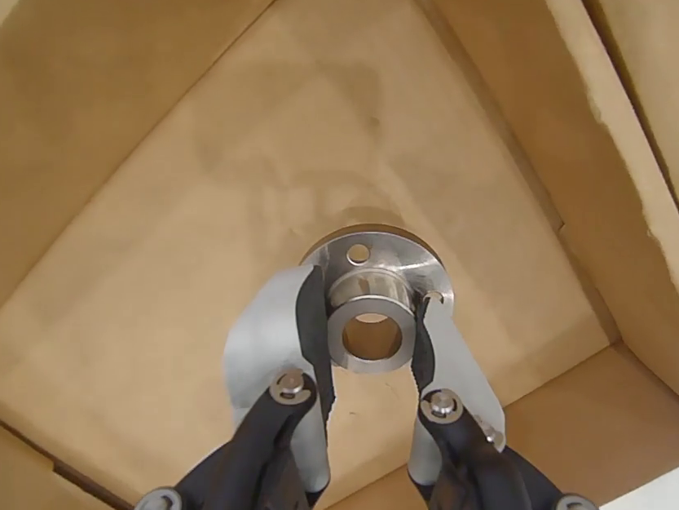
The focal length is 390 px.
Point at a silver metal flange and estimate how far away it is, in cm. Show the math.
Location: (377, 272)
Endpoints: (363, 226), (404, 364)
Size in pixels = √((404 − 363)² + (364 − 226)²) = 144 px
Actual size ≈ 4.9 cm
Depth = focal length × actual size ÷ size in pixels = 390 × 4.9 ÷ 144 = 13.3 cm
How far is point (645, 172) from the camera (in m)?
0.09
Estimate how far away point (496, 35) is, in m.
0.10
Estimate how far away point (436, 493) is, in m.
0.09
